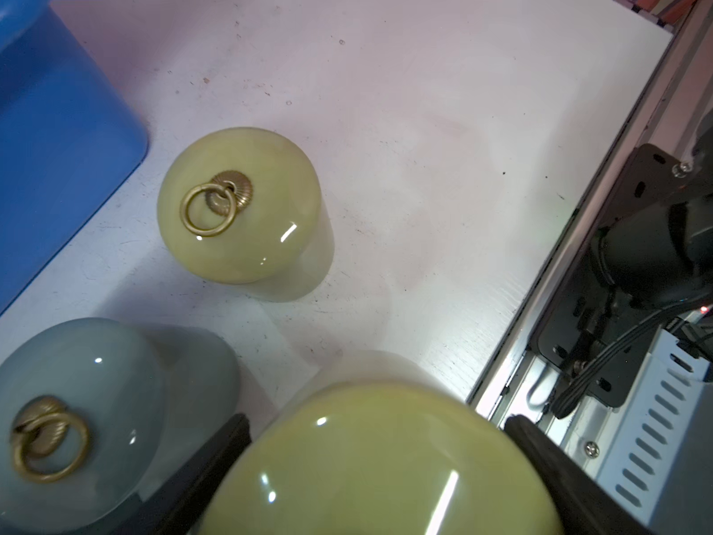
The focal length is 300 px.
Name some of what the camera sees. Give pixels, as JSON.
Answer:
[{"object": "yellow-green canister", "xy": [381, 472]}]

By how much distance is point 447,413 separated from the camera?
0.212 feet

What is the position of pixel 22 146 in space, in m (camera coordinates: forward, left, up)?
(0.174, 0.180, 0.061)

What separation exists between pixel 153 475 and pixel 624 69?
445 mm

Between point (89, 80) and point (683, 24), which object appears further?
point (683, 24)

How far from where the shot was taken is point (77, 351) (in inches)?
5.37

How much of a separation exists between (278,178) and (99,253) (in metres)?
0.185

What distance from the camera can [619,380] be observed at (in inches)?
7.83

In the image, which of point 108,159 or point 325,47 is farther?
point 325,47

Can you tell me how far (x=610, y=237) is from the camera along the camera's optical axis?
20.2 cm

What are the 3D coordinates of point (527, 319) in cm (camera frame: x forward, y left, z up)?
(22.0, -13.1, -3.7)

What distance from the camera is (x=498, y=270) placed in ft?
0.746

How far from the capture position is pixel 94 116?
0.651ft

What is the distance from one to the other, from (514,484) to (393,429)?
0.027m

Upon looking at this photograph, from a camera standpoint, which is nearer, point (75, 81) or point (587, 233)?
point (75, 81)

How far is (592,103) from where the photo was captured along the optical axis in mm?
256

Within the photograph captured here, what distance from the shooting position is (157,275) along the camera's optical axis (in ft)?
0.774

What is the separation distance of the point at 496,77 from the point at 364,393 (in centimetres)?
30.1
